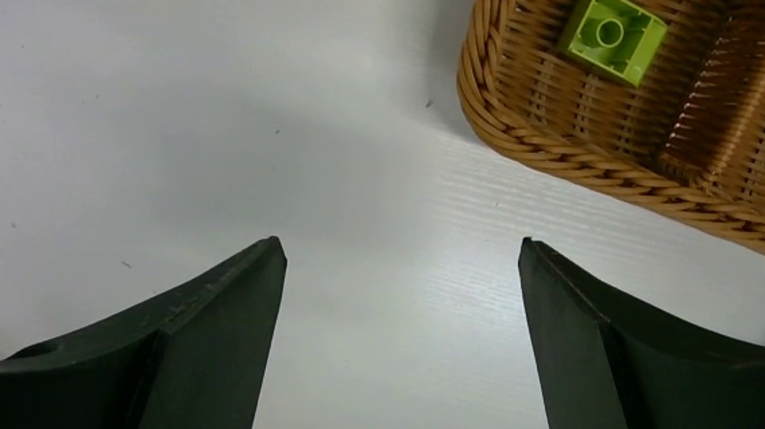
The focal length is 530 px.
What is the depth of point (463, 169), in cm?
28.7
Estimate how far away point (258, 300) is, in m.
0.13
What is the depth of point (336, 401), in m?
0.32
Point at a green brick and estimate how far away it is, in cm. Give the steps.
Pixel: (614, 36)
Edges: (572, 15), (652, 57)
Size in the image = sqrt((652 - 572)**2 + (57 - 15)**2) = 90 px
Physical size ~ 4.4 cm
Distance from the camera = focal length * physical size / size in the image = 530 * 4.4 / 90 = 25.9 cm
